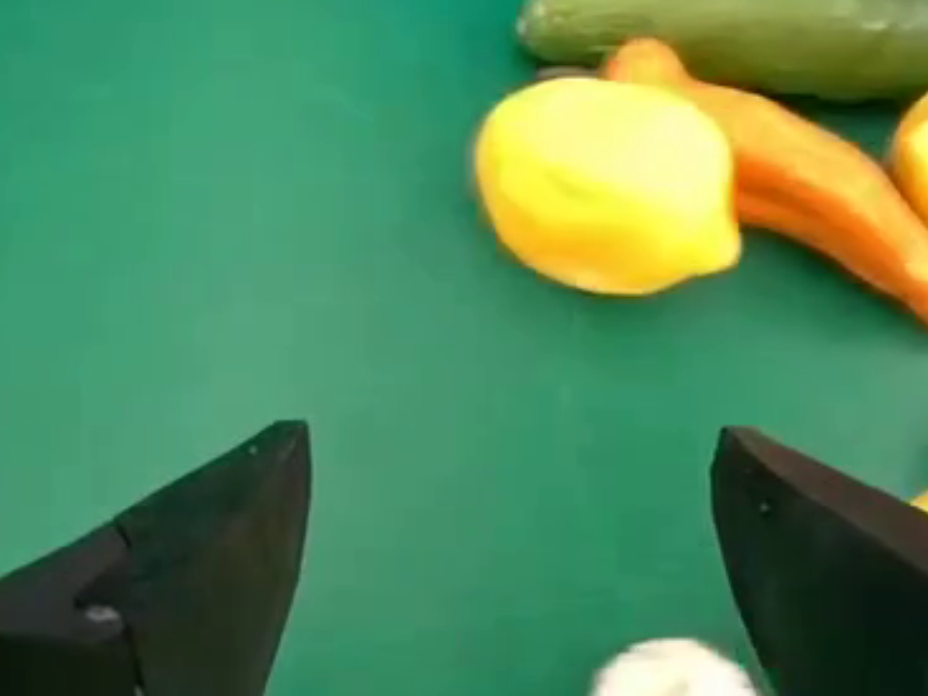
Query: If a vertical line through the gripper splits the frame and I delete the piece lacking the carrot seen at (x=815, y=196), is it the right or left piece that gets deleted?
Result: left
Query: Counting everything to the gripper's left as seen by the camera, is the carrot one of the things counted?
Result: no
